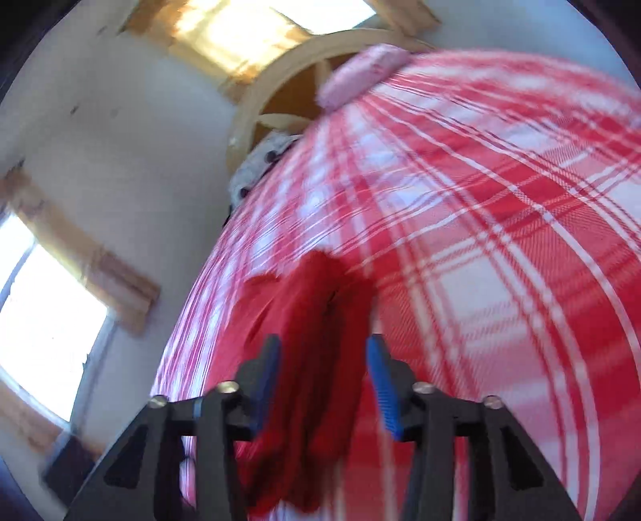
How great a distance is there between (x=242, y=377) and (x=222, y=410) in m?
0.022

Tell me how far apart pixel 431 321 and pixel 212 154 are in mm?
2168

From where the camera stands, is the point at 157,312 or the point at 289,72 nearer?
the point at 289,72

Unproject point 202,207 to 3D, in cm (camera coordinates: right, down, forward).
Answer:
(-118.2, -66.6, 213.8)

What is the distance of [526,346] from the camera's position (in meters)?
0.104

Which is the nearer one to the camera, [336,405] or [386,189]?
[336,405]

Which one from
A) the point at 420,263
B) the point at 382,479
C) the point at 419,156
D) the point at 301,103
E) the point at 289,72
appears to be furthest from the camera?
the point at 301,103

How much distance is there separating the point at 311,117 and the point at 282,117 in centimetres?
21.6

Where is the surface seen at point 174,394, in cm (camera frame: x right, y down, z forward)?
(-38.8, 30.9, 50.0)

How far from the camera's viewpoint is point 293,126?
1534mm

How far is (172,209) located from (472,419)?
7.966ft

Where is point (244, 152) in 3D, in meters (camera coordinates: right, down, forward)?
(-0.617, -0.969, 1.698)

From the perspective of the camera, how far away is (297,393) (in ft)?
0.540

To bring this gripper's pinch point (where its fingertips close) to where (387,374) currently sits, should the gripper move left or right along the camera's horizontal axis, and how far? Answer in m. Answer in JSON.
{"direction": "right", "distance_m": 0.023}

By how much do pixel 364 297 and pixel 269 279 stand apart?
16.6 centimetres

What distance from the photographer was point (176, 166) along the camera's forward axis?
181.7cm

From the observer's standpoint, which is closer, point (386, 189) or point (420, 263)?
point (420, 263)

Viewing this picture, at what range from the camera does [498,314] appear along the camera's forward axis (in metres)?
0.129

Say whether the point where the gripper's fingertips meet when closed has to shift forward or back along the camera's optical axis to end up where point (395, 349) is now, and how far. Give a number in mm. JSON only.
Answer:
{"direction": "forward", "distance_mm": 44}

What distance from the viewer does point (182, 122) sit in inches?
60.04

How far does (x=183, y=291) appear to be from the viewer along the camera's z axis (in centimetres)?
170.9

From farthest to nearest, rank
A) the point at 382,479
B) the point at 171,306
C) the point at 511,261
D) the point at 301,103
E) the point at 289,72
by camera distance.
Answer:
the point at 171,306
the point at 301,103
the point at 289,72
the point at 511,261
the point at 382,479

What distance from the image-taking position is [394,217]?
278 mm

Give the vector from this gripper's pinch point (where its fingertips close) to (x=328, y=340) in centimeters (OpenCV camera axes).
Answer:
(0.3, 1.8, 7.0)

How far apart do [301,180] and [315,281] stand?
0.575 metres

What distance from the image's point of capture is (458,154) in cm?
25.7

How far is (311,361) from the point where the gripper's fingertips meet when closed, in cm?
6.1
